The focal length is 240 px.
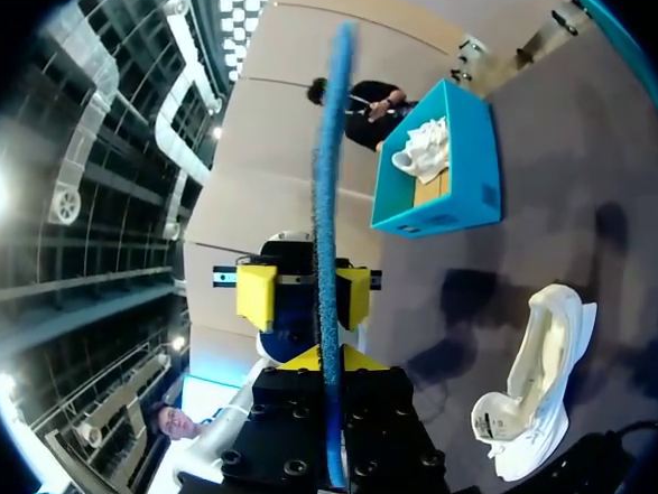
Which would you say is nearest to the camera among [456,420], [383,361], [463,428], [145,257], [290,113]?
[463,428]

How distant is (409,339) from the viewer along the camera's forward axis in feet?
1.96

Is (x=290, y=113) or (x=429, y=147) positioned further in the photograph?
(x=290, y=113)

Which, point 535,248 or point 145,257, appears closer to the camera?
point 535,248

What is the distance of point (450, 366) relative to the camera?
0.41 m

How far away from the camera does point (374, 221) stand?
2.276ft

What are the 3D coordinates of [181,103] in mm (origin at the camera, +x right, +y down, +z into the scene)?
(-3083, -3032, 3530)

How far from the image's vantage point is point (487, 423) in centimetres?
15.6

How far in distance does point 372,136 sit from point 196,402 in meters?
2.43

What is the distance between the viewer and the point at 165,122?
331.8 centimetres

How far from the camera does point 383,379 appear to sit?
0.252ft

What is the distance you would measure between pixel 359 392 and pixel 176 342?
6.88 metres

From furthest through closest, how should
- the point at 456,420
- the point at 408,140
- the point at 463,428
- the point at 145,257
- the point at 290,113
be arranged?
the point at 145,257, the point at 290,113, the point at 408,140, the point at 456,420, the point at 463,428

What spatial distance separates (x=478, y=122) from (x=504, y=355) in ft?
1.51

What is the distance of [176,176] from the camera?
4575mm

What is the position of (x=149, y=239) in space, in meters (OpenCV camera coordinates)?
(-4.298, -0.248, 4.472)

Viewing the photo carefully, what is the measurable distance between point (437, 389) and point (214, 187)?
5.987 feet

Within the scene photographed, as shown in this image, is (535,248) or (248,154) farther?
(248,154)

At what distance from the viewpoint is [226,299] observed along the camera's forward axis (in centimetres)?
167.4

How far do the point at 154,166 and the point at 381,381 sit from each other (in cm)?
584.6

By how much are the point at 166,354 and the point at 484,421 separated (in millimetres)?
7046

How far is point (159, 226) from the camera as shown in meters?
4.66

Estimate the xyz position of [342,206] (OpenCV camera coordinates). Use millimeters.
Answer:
(104, -316, 1831)
